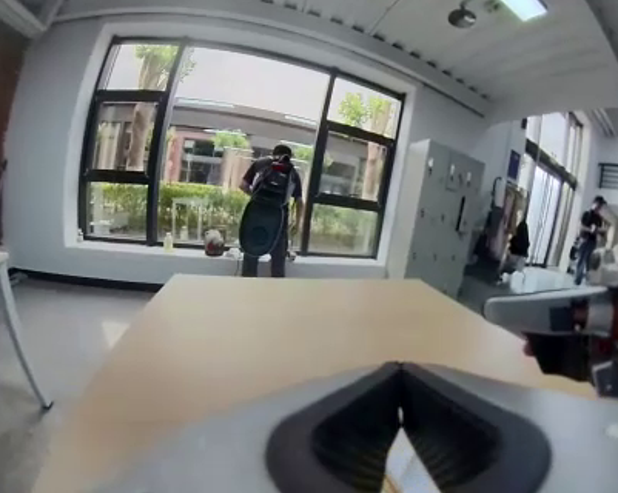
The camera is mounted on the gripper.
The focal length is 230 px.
**At what distance from the camera does the point at (x=359, y=182) appear? (Unit: m)**
2.65m.

**What depth would a depth sensor at the camera report for the point at (x=235, y=273)? (Unit: m)**
2.37m.

**What's the distance from my viewpoint to the point at (x=561, y=76)? (Unit: m)**
1.07m.

**Quick sanity check: the point at (x=560, y=88) more than 0.61m out from the camera?**
Yes.

**What depth does the camera see the point at (x=524, y=368) at? (Unit: m)**
0.33m.

**What depth would a depth sensor at the camera report for the point at (x=555, y=221)? (Unit: m)**
3.38m.

**Calculate the distance from the point at (x=560, y=88) to the point at (x=359, y=182). (Unit: m)**
2.56m.

**what depth is the point at (x=253, y=103) at
(Unit: m)**
2.33m.

